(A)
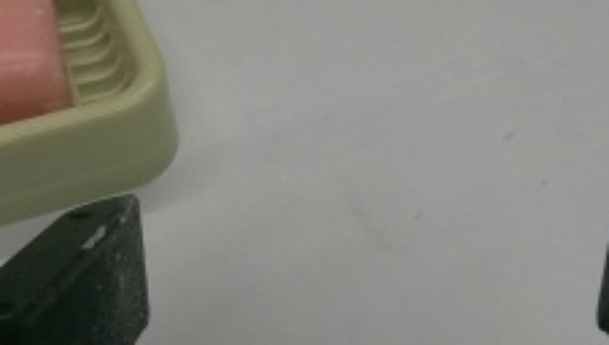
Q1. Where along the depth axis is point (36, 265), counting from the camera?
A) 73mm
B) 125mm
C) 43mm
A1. A

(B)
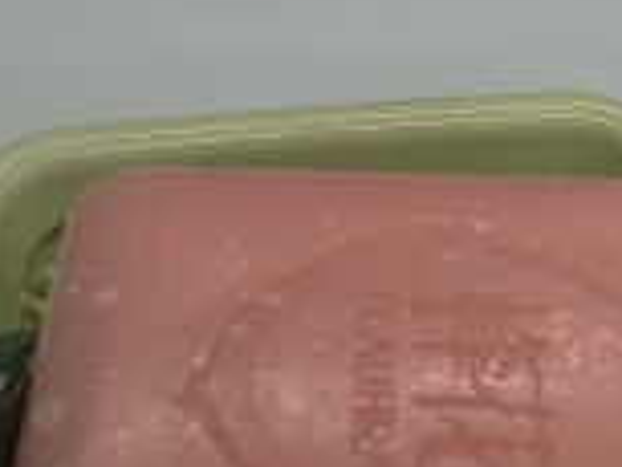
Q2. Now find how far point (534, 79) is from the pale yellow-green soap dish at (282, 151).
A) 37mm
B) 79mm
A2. B

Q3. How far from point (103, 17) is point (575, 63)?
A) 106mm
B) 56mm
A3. A

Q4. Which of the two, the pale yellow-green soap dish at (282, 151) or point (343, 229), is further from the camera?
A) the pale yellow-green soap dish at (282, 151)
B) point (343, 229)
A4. A

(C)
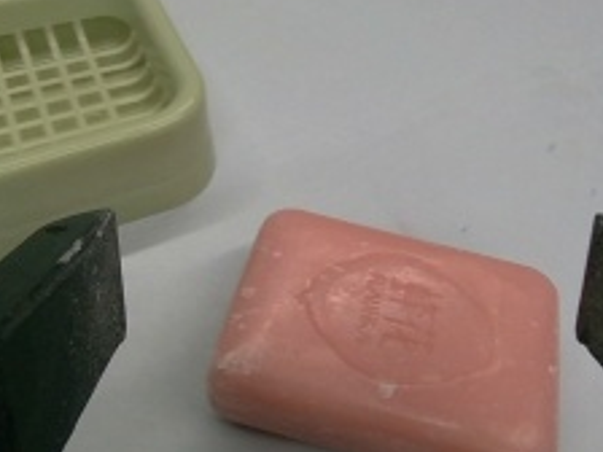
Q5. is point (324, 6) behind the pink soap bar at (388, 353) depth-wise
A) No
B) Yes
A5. B

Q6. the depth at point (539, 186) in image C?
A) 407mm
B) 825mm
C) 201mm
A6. C

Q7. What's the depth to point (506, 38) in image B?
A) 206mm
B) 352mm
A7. A

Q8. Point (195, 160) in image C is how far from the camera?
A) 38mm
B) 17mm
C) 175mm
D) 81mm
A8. C

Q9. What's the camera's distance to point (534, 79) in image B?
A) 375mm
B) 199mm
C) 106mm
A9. B

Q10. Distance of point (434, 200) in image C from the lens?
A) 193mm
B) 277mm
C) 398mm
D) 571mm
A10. A

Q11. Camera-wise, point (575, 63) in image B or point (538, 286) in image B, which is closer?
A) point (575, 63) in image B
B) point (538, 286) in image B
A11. B

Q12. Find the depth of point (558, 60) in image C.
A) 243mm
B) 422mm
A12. A

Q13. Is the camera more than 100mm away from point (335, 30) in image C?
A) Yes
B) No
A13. A

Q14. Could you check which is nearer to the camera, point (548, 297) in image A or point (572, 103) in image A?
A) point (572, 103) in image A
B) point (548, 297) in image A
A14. B

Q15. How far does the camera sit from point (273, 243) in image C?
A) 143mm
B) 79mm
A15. A

